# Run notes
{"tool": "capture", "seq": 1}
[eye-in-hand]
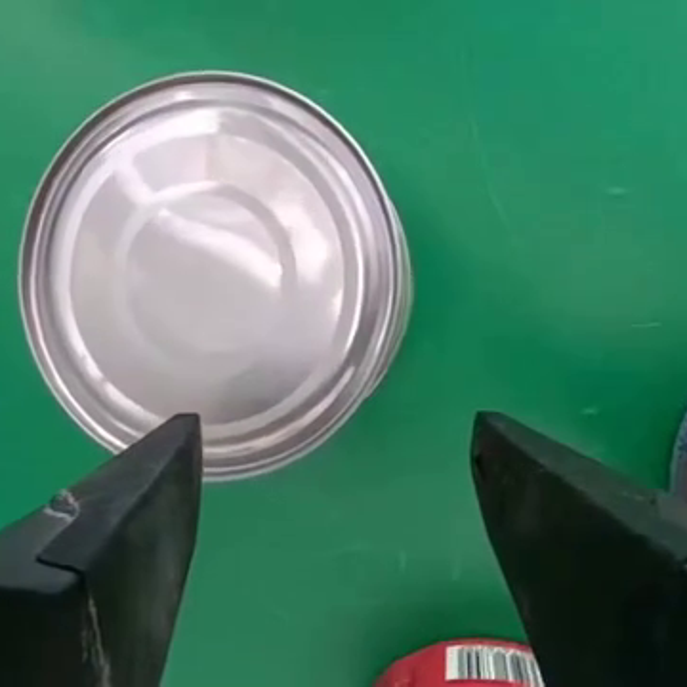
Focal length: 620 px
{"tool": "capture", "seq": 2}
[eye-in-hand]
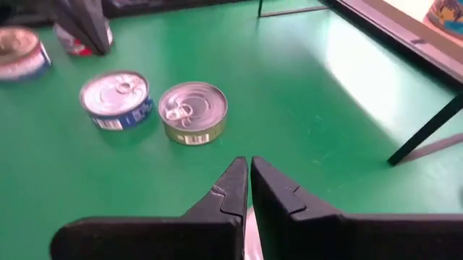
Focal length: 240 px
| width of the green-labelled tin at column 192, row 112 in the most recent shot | 8.1 centimeters |
